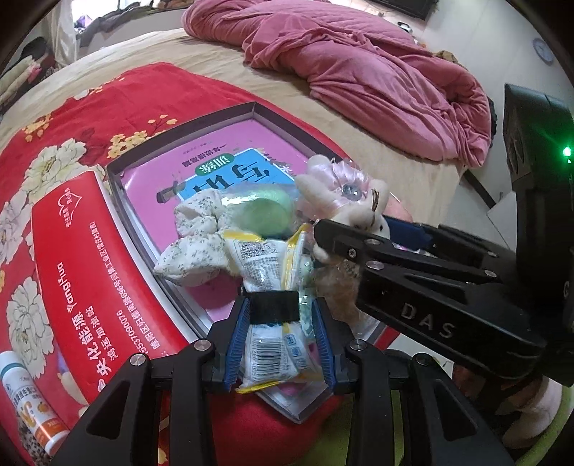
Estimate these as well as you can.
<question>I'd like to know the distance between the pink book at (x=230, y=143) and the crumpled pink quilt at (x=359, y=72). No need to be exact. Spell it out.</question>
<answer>twenty-nine centimetres</answer>
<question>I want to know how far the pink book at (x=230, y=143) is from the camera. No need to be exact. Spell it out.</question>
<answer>twenty-six centimetres</answer>
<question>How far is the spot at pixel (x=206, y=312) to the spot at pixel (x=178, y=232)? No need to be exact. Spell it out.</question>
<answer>seven centimetres</answer>
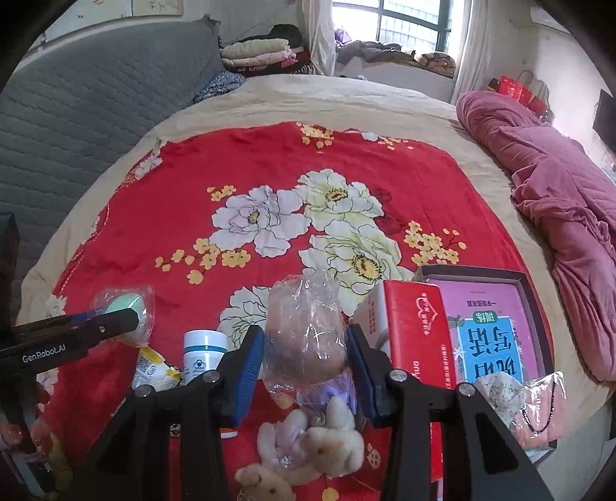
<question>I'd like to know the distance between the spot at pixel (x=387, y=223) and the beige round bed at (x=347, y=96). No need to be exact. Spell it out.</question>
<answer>eighty-eight centimetres</answer>
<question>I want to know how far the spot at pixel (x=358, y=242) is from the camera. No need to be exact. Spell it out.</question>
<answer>thirty-three centimetres</answer>
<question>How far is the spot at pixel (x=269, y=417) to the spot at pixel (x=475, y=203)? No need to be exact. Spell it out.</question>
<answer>fifty-four centimetres</answer>
